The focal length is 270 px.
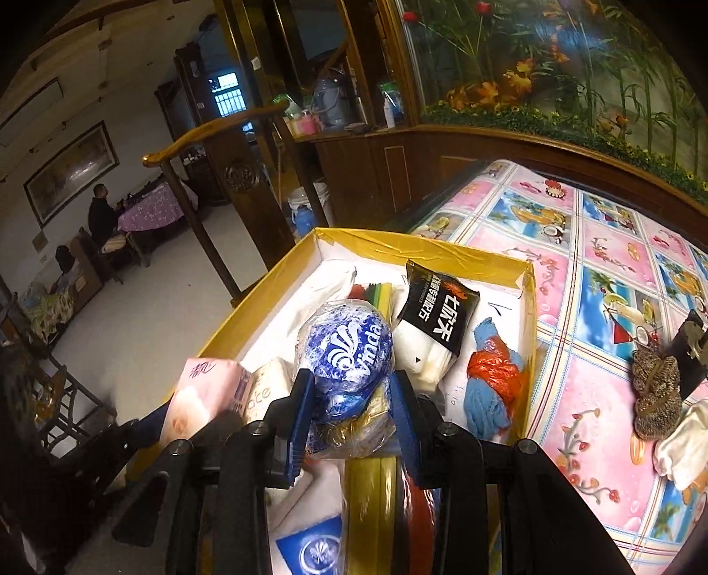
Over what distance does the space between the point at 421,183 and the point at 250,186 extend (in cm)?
102.2

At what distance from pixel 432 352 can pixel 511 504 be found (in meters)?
0.124

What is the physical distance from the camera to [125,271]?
2.748 metres

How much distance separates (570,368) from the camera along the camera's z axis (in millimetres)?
167

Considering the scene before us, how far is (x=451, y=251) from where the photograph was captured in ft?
0.787

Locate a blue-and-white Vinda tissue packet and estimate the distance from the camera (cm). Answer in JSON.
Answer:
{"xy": [345, 358], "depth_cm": 12.2}

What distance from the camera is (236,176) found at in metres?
0.662

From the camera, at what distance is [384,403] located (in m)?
0.115

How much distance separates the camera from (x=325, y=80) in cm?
118.5

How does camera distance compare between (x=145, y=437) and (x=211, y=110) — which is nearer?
(x=145, y=437)

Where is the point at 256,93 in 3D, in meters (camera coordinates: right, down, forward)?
(-0.706, -1.613, 1.502)

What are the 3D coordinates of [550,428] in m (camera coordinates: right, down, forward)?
(0.145, 0.089, 0.142)

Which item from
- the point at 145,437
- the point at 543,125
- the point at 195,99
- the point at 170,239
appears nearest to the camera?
the point at 145,437

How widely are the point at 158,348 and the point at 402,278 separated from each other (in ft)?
6.171

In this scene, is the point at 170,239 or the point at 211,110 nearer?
the point at 211,110

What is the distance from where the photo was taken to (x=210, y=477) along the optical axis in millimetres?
60

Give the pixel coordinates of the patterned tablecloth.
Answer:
(598, 283)

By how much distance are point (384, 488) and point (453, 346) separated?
0.106 metres

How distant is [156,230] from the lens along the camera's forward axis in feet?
9.360
